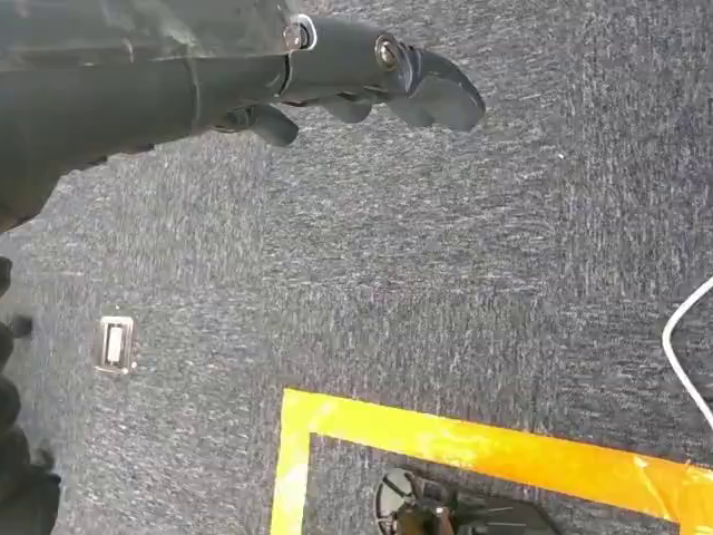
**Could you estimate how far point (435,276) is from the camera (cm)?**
That's 67.2 centimeters.

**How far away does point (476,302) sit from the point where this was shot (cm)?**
About 63.6 centimeters.

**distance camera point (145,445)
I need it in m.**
The depth is 1.012 meters.

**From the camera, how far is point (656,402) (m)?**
Maybe 0.516 meters.

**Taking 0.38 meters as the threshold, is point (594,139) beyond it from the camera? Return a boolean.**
True

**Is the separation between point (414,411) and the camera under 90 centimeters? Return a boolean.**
True

